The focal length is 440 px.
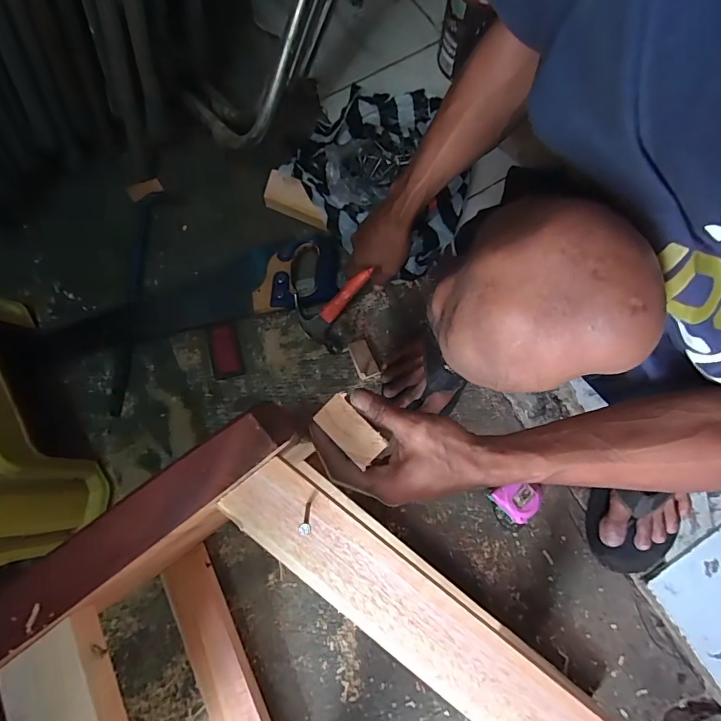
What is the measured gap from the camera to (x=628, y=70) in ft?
0.68

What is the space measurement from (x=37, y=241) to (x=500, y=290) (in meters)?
0.74

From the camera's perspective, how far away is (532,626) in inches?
22.60

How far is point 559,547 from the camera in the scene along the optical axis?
0.61 meters

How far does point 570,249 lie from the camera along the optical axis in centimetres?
21.6

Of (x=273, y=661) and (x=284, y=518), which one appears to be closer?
(x=284, y=518)

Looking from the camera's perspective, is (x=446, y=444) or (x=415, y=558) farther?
(x=415, y=558)

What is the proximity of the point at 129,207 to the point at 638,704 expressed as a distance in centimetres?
100.2

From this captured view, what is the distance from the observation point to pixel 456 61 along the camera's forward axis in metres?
0.74

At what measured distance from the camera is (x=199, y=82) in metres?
0.72

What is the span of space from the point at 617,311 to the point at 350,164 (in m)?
0.59

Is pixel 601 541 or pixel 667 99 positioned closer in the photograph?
pixel 667 99

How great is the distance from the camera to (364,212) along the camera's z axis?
68.3cm

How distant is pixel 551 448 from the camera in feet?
1.17

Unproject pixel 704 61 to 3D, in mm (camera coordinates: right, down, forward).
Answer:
(136, -119, 175)

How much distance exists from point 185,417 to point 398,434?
401 millimetres

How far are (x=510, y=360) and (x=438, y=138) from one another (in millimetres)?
326

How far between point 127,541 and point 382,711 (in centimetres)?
45.1

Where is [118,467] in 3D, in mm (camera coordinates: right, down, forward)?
(-334, 148, 618)

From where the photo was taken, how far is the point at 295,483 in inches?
12.76

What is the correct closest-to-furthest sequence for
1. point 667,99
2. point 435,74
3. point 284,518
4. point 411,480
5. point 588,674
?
point 667,99
point 284,518
point 411,480
point 588,674
point 435,74

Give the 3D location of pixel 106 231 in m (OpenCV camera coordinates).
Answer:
(-0.407, -0.207, 0.714)

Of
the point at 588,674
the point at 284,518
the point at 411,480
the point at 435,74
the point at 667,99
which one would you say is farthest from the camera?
the point at 435,74
